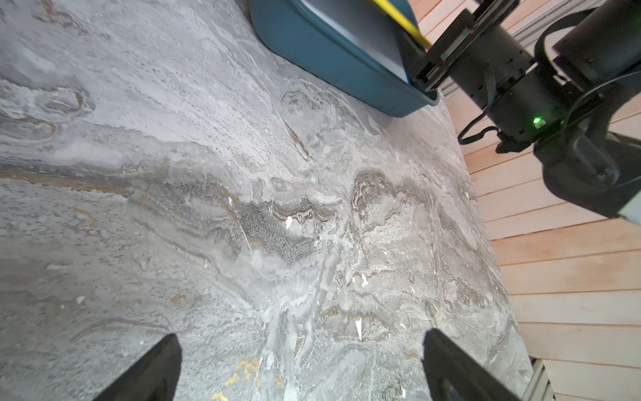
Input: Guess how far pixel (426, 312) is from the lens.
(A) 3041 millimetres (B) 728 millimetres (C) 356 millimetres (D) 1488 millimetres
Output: (C) 356 millimetres
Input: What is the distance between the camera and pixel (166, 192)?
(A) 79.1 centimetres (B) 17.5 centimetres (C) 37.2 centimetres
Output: (B) 17.5 centimetres
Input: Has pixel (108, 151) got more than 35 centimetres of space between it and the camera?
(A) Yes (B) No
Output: (B) No
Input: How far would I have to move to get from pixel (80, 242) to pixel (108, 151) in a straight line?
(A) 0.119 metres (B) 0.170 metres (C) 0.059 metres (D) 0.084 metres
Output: (C) 0.059 metres
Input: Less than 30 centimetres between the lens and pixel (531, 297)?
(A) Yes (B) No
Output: (B) No
